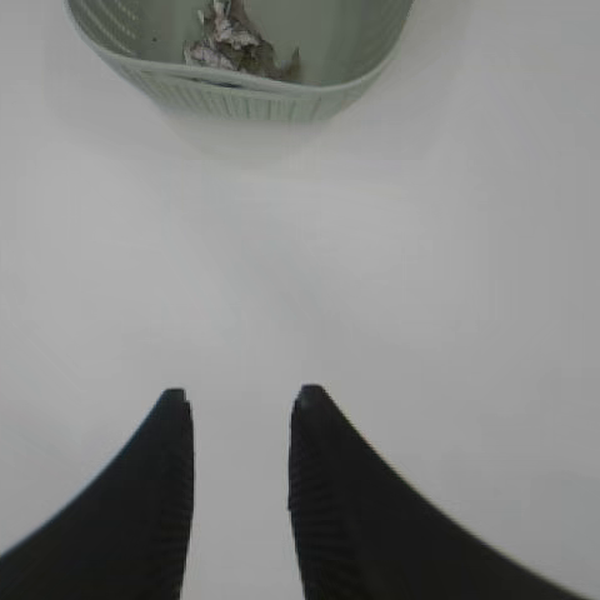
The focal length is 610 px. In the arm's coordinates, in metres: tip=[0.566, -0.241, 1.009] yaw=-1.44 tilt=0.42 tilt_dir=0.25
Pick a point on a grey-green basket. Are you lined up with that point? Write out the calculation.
Grey-green basket: pixel (253, 95)
Where the gripper would land: (252, 317)
Gap right in the picture ≈ 0.003 m
Gap up in the picture ≈ 0.104 m
Picture right, in the arm's axes = (cos(yaw), sin(yaw)) = (cos(-1.44), sin(-1.44)) = (0.130, -0.991)
Picture up, in the arm's axes = (-sin(yaw), cos(yaw)) = (0.991, 0.130)
Move = gap right * picture right + gap up * picture up = 0.003 * (0.130, -0.991) + 0.104 * (0.991, 0.130) = (0.103, 0.011) m
Target = tip + move = (0.566, -0.241) + (0.103, 0.011) = (0.669, -0.230) m
Length of the move = sqrt(0.103^2 + 0.011^2) = 0.104 m
Lined up (within 0.02 m)? 0.104 >= 0.02, so no
